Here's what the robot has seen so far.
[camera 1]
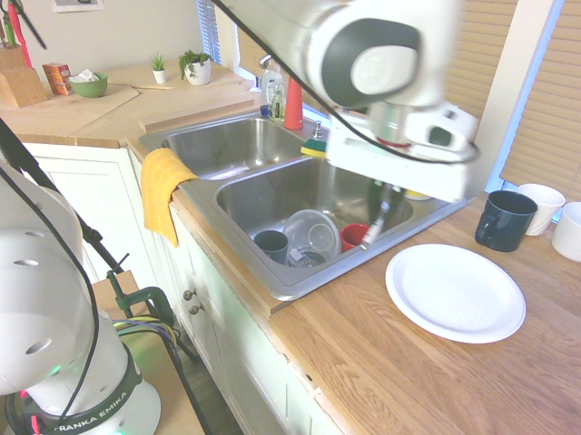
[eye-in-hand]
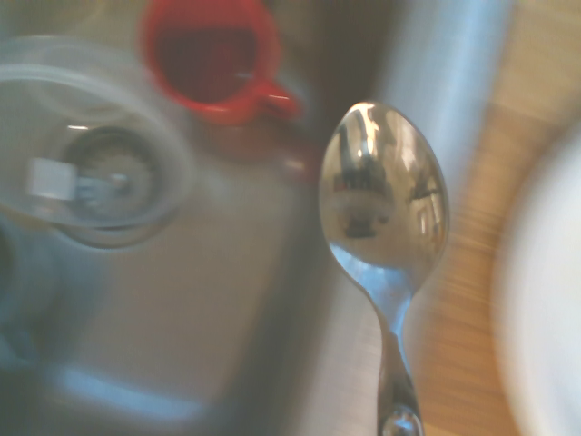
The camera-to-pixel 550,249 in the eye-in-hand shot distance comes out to 223 mm.
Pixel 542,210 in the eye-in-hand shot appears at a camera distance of 224 mm.
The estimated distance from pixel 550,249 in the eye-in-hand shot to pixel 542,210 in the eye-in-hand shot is 16 mm.
